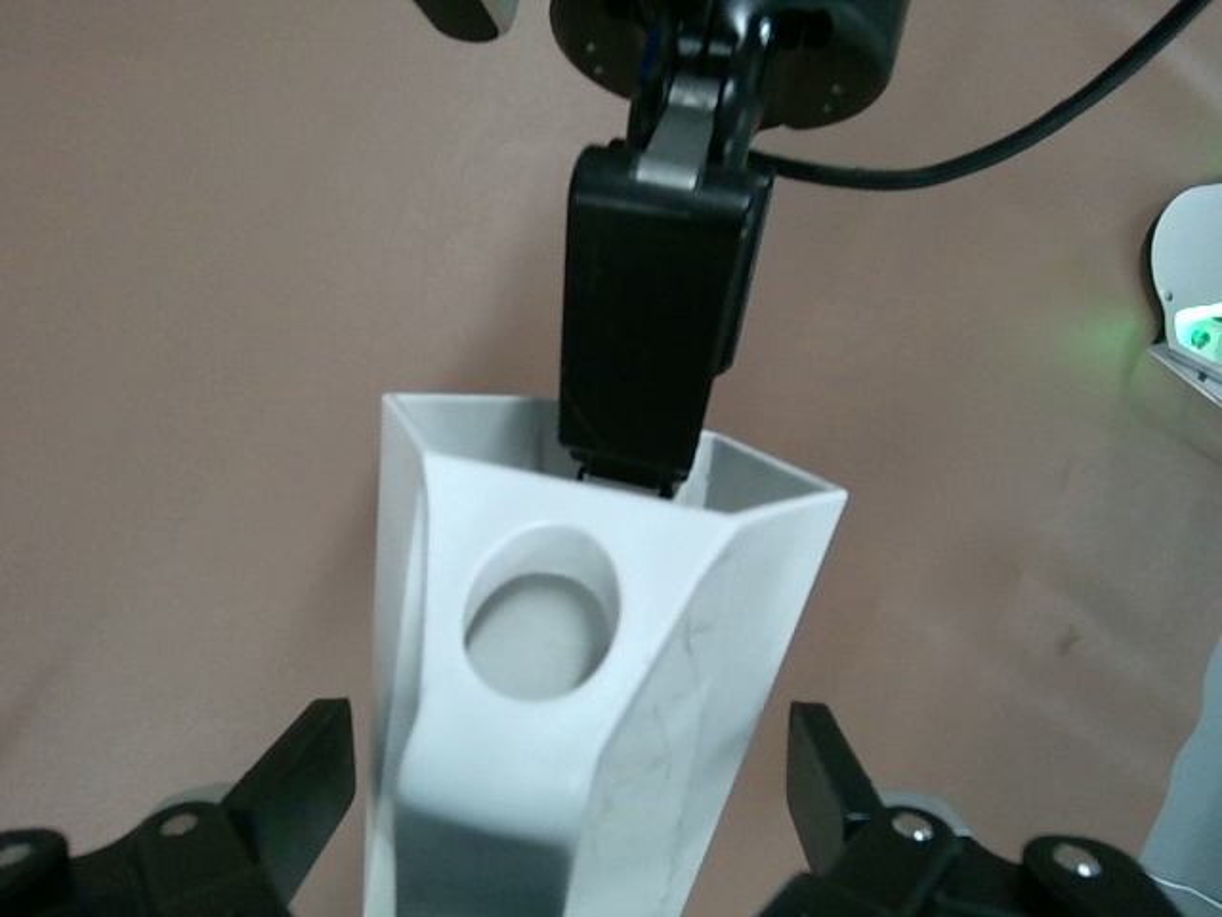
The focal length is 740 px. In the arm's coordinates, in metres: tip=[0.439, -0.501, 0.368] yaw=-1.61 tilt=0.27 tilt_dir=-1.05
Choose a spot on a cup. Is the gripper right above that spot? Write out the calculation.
Cup: at (594, 709)
Where the gripper would land: (570, 746)
Gap right in the picture ≈ -0.001 m
Gap up in the picture ≈ 0.016 m
Picture right, in the arm's axes = (cos(yaw), sin(yaw)) = (cos(-1.61), sin(-1.61)) = (-0.039, -0.999)
Picture up, in the arm's axes = (-sin(yaw), cos(yaw)) = (0.999, -0.039)
Move = gap right * picture right + gap up * picture up = -0.001 * (-0.039, -0.999) + 0.016 * (0.999, -0.039) = (0.016, 0.000) m
New position = tip + move = (0.439, -0.501) + (0.016, 0.000) = (0.455, -0.501) m
Distance to move = sqrt(0.016^2 + 0.000^2) = 0.016 m
Lined up (within 0.02 m)? 0.016 < 0.02, so yes
